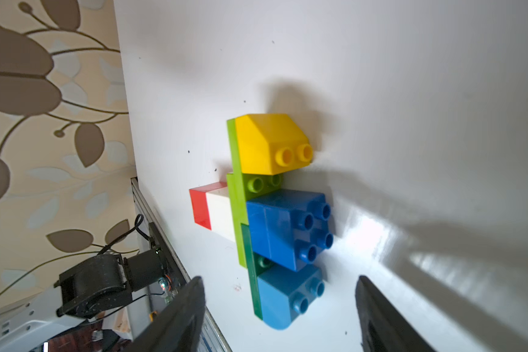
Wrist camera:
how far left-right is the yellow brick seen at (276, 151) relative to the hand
Left by 5 millimetres

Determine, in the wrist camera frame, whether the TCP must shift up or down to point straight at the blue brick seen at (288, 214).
Up

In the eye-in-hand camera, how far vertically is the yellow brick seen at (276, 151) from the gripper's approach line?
Up by 54 millimetres

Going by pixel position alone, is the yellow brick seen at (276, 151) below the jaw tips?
No

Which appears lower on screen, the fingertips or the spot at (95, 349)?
The spot at (95, 349)

